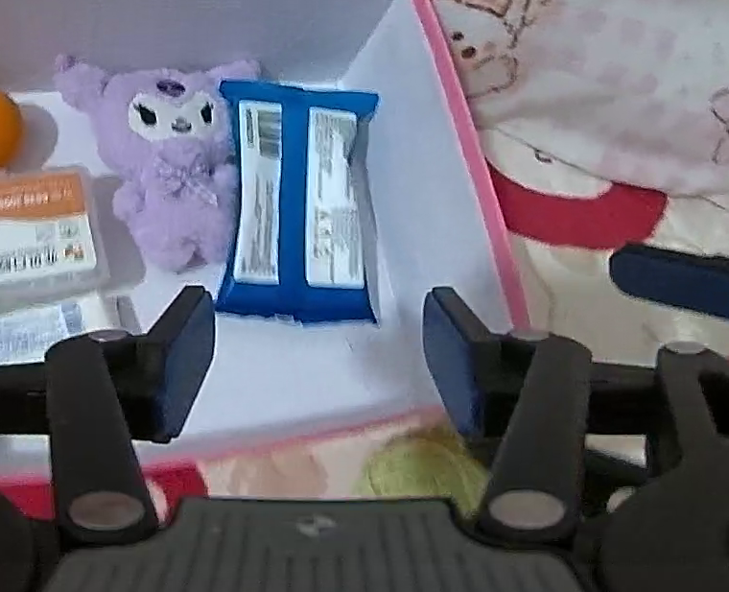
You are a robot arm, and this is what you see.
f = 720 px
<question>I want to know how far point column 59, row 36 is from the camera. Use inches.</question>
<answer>About 11.9 inches from the camera.</answer>
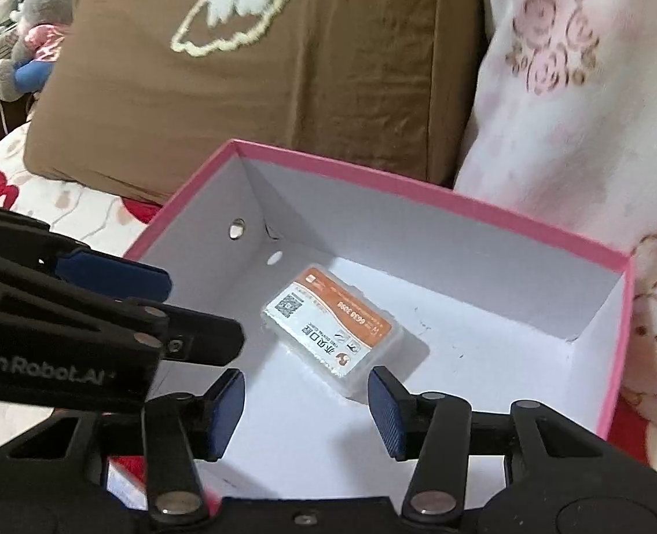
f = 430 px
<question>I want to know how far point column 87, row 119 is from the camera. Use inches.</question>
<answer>About 17.2 inches from the camera.</answer>
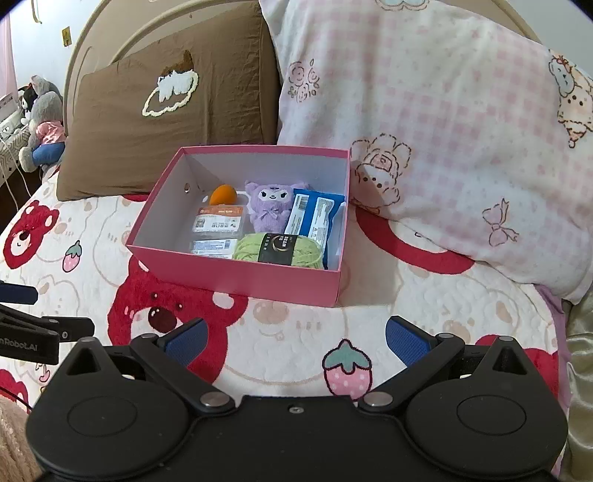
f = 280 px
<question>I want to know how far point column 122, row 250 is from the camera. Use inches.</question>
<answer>About 17.5 inches from the camera.</answer>
